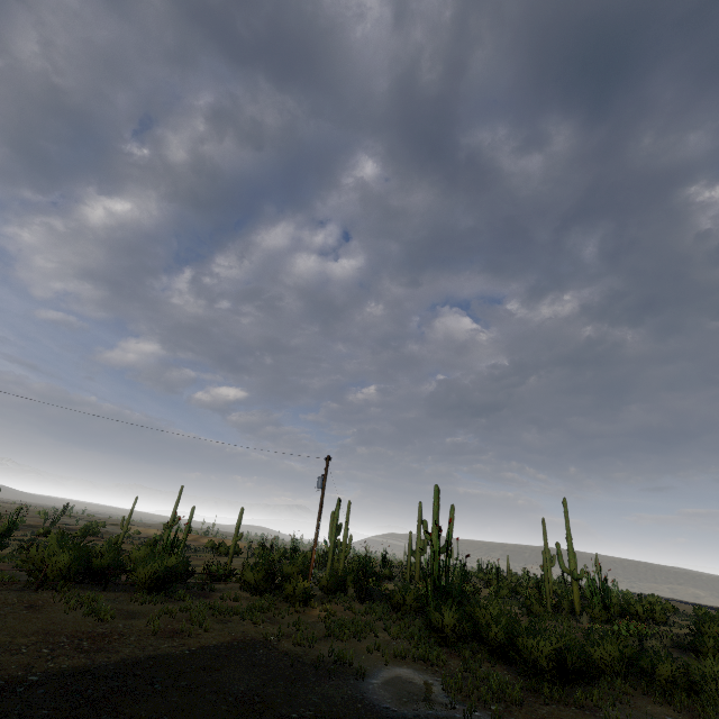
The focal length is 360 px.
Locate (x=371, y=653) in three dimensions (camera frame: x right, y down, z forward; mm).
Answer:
(422, 10509, 12859)

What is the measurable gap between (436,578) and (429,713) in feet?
41.2

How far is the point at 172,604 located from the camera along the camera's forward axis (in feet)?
50.9

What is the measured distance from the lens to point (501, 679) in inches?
439

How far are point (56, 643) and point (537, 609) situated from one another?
32311 millimetres

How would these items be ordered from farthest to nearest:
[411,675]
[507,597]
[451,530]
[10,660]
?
[507,597], [451,530], [411,675], [10,660]

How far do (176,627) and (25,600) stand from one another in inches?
214

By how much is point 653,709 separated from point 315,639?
1101 cm

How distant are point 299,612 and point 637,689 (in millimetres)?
14002

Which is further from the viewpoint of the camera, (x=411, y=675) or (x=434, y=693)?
(x=411, y=675)

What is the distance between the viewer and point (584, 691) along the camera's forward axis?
1221 cm

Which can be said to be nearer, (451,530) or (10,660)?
(10,660)

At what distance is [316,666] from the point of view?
1045 centimetres

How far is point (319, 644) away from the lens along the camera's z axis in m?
13.3

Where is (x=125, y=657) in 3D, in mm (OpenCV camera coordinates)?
(-5976, 7610, 9172)

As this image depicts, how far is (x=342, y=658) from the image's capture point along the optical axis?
1157cm

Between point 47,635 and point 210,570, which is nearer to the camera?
point 47,635

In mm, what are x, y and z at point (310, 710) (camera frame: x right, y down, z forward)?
(-1048, 7530, 7711)

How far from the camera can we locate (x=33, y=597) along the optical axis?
1314cm

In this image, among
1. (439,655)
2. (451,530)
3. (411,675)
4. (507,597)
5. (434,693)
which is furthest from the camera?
(507,597)

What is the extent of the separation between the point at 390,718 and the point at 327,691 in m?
1.75

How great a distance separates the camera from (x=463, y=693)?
10438 millimetres

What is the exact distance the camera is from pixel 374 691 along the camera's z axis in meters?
9.51
